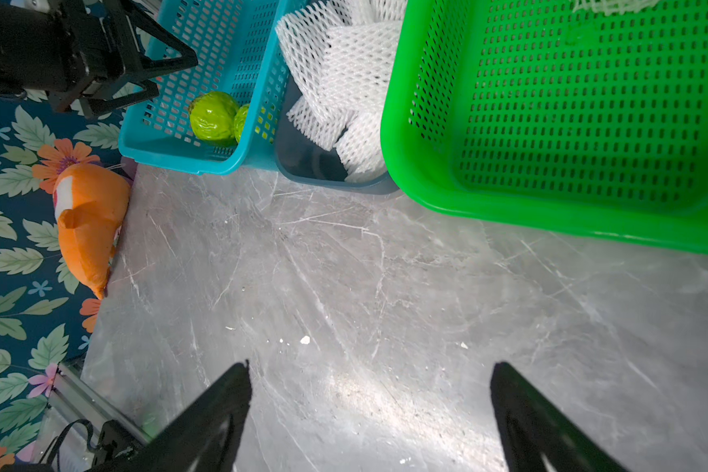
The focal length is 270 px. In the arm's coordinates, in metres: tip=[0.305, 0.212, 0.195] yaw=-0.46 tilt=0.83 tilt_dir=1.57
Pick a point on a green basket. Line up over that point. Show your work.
Green basket: pixel (559, 120)
Going straight down, the gripper lands at: (450, 329)
Error right in the image ≈ 0.109 m
Error up in the image ≈ 0.171 m
Image right, in the arm's axes = (cos(yaw), sin(yaw)) = (cos(-0.46), sin(-0.46)) = (0.896, -0.444)
Image up, in the arm's axes = (-sin(yaw), cos(yaw)) = (0.444, 0.896)
Move = error right × image right + error up × image up = 0.109 × (0.896, -0.444) + 0.171 × (0.444, 0.896) = (0.174, 0.105) m
New position = tip + move = (0.305, 0.212) + (0.174, 0.105) = (0.479, 0.317) m
Distance to move = √(0.174² + 0.105²) = 0.203 m
Lined up before the move (within 0.02 m)? 0.203 ≥ 0.02, so no
